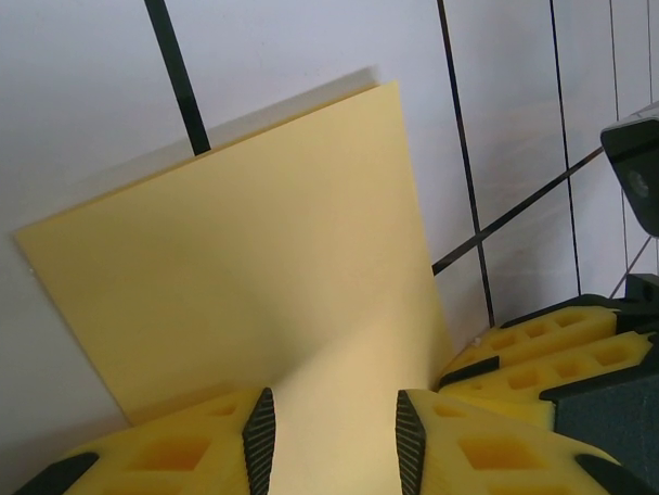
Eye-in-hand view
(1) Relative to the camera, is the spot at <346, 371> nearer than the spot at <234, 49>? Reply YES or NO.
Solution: NO
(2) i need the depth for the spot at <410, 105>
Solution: 13.3 cm
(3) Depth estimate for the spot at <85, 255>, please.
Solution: 7.3 cm
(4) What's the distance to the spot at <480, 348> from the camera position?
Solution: 15.4 cm
